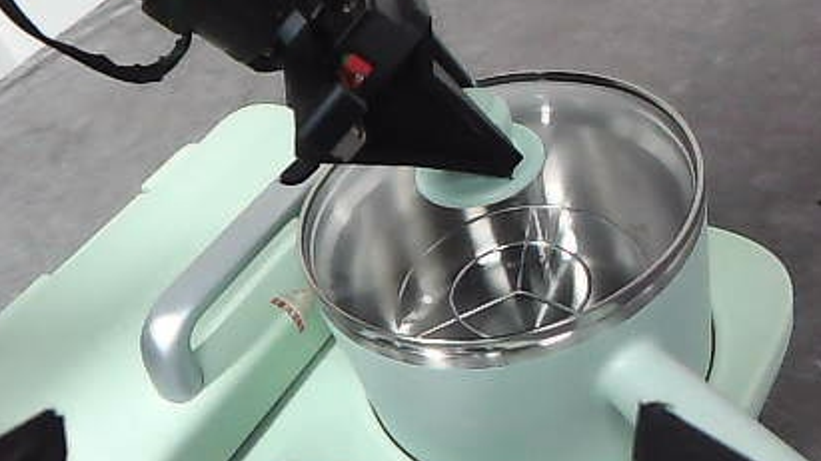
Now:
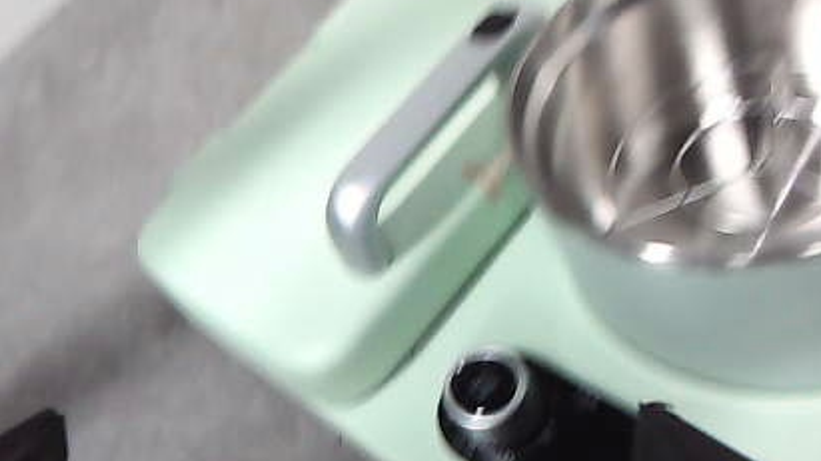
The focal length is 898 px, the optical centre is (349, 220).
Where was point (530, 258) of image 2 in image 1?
[330, 379]
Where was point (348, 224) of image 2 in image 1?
[162, 349]
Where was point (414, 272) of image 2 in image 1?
[224, 396]
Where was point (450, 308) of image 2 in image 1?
[258, 433]
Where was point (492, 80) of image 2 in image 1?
[296, 221]
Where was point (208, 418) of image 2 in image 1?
out of view
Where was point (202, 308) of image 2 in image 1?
hidden
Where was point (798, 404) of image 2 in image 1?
out of view
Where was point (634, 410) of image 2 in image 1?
out of view
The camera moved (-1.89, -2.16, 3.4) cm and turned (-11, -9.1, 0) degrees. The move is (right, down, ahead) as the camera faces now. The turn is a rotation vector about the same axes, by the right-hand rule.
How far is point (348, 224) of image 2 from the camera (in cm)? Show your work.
Same point in image 1: (162, 349)
Lens distortion: small
Corrected for the turn = (162, 349) rotated by (11, 9.1, 0) degrees = (309, 174)
Shift in y = 174 - 224 = -50 px
Pixels from centre = 174 - 220 = -46 px
Depth = (focal length * move down - pixels from centre * move ahead) / shift = (898 * (-2.16) - (-46) * 3.4) / (-50) = (-1939.68 - (-156.4)) / (-50) = -1783.28 / (-50) = 35.7 cm
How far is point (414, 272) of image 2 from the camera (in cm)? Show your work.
Same point in image 1: (224, 396)
Lens distortion: small
Corrected for the turn = (224, 396) rotated by (11, 9.1, 0) degrees = (369, 220)
Shift in y = 220 - 272 = -52 px
Pixels from centre = 220 - 220 = 0 px
Depth = (focal length * move down - pixels from centre * move ahead) / shift = (898 * (-2.16) - 0 * 3.4) / (-52) = (-1939.68 - 0) / (-52) = -1939.68 / (-52) = 37.3 cm
